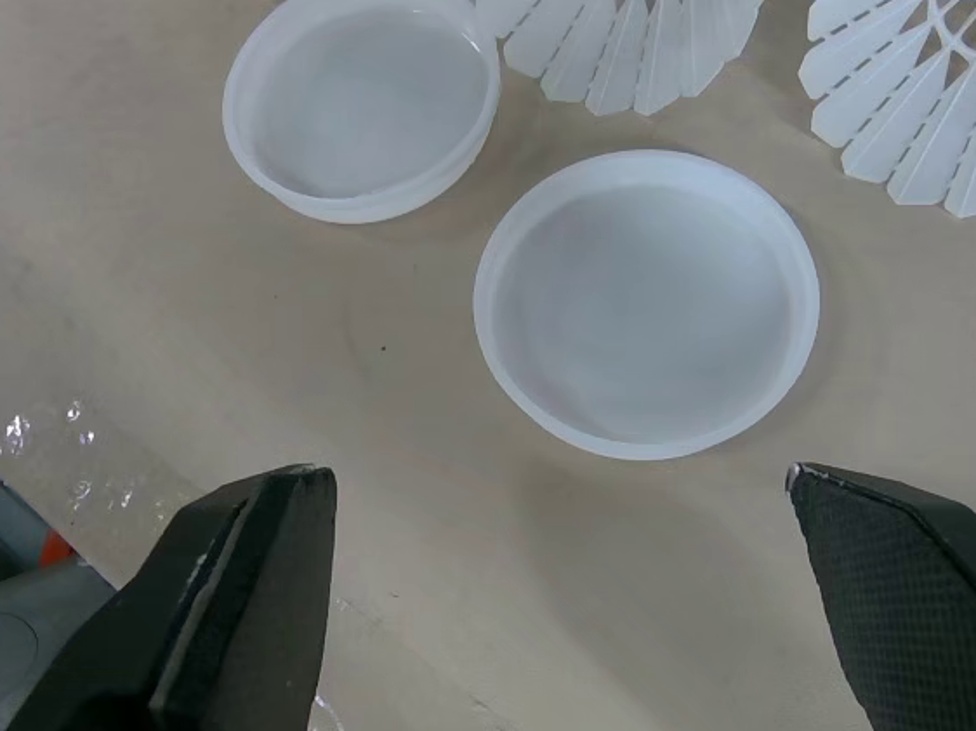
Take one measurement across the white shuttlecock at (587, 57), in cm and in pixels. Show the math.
Real span ≈ 5.4 cm
Opposite edges: (506, 57), (737, 57)
Span in the image = 737 - 506 = 231 px
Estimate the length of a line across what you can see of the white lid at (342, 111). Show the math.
Real span ≈ 6.7 cm
Opposite edges: (224, 111), (494, 111)
Span in the image = 494 - 224 = 270 px
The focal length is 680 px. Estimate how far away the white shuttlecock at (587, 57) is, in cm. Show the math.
Distance = focal length × real span / span in the image = 680 × 5.4 / 231 = 15.9 cm
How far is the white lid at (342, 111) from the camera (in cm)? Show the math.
Distance = focal length × real span / span in the image = 680 × 6.7 / 270 = 16.9 cm
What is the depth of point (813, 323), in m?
0.14
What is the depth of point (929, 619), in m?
0.07
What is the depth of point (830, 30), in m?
0.15
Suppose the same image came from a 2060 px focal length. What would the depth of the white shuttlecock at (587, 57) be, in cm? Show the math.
Distance = focal length × real span / span in the image = 2060 × 5.4 / 231 = 48.2 cm
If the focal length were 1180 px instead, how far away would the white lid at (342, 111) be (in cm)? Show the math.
Distance = focal length × real span / span in the image = 1180 × 6.7 / 270 = 29.3 cm
